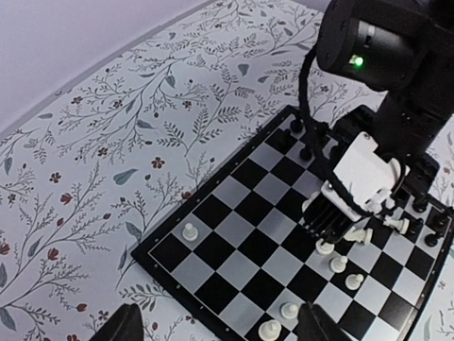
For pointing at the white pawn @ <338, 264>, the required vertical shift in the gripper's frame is down.
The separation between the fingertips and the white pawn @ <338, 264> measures 24 cm.
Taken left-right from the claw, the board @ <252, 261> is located 3 cm to the right.
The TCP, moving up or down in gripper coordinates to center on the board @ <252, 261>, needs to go 14 cm down.
